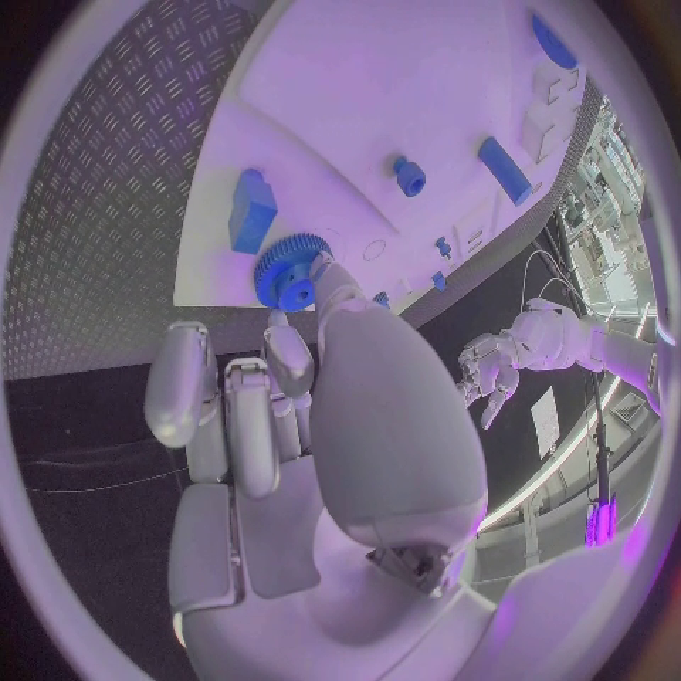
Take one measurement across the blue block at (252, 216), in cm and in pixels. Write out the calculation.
Actual size: about 2.9 cm
Endpoints: (246, 252), (261, 173)
Apparent size = sqrt((261 - 246)^2 + (252 - 173)^2) = 80 px
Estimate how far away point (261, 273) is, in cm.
11.9
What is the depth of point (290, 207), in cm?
9.4
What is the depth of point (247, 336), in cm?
20.6
